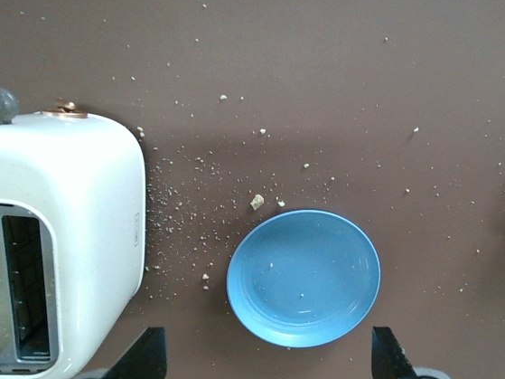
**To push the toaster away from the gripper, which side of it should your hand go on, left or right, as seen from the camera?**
right

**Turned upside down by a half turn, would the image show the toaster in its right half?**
yes

